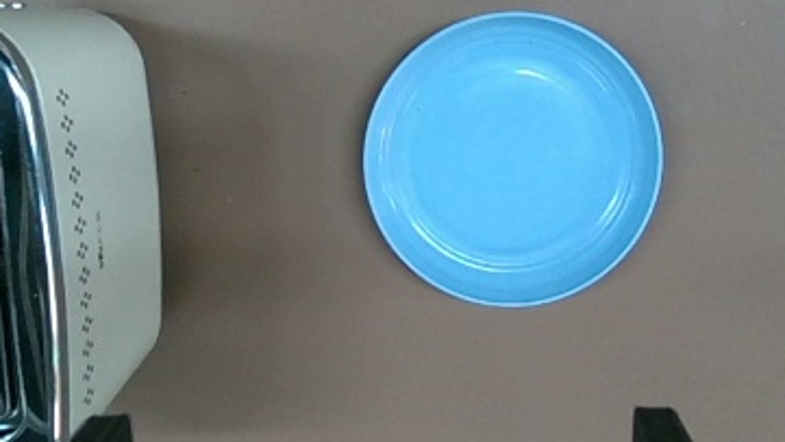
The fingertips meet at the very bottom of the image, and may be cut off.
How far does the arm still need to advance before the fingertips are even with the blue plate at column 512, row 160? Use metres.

Approximately 0.412 metres.

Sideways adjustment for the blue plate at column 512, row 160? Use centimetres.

It comes to 5.7 centimetres right.

